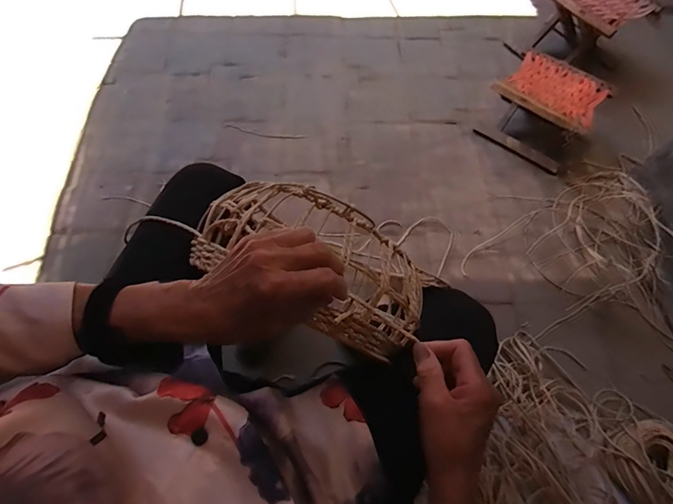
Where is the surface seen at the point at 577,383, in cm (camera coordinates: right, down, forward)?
(60.2, 32.9, 99.2)

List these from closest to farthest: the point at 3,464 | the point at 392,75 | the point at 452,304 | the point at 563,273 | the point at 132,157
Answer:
the point at 3,464, the point at 452,304, the point at 563,273, the point at 132,157, the point at 392,75

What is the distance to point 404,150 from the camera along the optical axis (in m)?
1.219

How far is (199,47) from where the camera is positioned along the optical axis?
142.1 cm

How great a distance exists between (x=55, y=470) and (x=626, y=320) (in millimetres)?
1263

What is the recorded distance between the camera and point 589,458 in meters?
0.859

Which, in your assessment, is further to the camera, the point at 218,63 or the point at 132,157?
the point at 218,63

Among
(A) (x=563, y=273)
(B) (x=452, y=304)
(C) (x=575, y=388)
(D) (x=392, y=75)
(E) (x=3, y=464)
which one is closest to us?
(E) (x=3, y=464)

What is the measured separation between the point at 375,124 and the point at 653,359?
3.274 feet

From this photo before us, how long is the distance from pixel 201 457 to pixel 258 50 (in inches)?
56.52

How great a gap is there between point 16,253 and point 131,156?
30.72 inches

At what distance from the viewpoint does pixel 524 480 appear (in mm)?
780

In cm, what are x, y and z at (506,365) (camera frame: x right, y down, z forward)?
(39.2, 26.1, 91.3)

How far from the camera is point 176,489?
0.282 meters

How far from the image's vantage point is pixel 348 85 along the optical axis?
1369 millimetres

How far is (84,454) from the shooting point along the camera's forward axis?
0.235m

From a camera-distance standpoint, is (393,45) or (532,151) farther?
(393,45)

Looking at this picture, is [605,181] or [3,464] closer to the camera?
[3,464]

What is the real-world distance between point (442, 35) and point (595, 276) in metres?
1.047

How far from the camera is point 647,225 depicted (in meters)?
1.144

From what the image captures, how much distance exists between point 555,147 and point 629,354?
0.694 metres

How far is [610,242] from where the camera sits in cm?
114.0

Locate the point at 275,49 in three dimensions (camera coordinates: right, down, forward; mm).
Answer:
(-221, -729, 1426)
